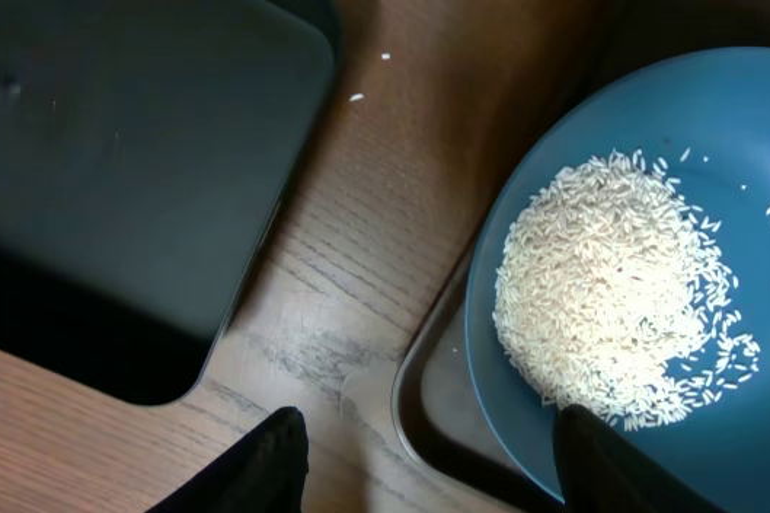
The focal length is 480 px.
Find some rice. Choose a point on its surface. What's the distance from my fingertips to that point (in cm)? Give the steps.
Where the fingertips would meet: pixel (426, 430), depth ≈ 9.5 cm
Rice: pixel (607, 270), depth ≈ 22.2 cm
Ahead = object depth − fingertip depth = 22.2 − 9.5 = 12.7 cm
Right of the fingertips ≈ 8.4 cm
Down from the fingertips ≈ -3.0 cm
Total distance = √(ahead² + right² + down²) = √(12.7² + 8.4² + (-3.0)²) = 15.5 cm
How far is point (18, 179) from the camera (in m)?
0.216
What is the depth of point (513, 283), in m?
0.221
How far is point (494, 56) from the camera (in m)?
0.212
